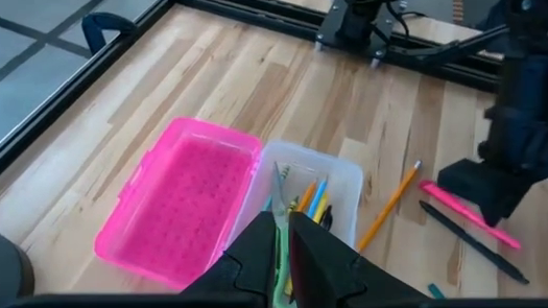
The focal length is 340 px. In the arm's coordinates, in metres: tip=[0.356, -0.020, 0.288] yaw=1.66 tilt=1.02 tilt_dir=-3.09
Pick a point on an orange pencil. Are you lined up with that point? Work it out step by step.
Orange pencil: pixel (410, 176)
Going straight down, the gripper lands: below the image
Error right in the image ≈ 0.228 m
Error up in the image ≈ 0.239 m
Image right, in the arm's axes = (cos(yaw), sin(yaw)) = (cos(1.66), sin(1.66)) = (-0.089, 0.996)
Image up, in the arm's axes = (-sin(yaw), cos(yaw)) = (-0.996, -0.089)
Move = error right · image right + error up · image up = 0.228 · (-0.089, 0.996) + 0.239 · (-0.996, -0.089) = (-0.258, 0.206) m
Goal = tip + move = (0.356, -0.020) + (-0.258, 0.206) = (0.098, 0.186) m
Distance to move = √((-0.258)² + 0.206²) = 0.330 m
Lined up (within 0.02 m)? 0.330 ≥ 0.02, so no
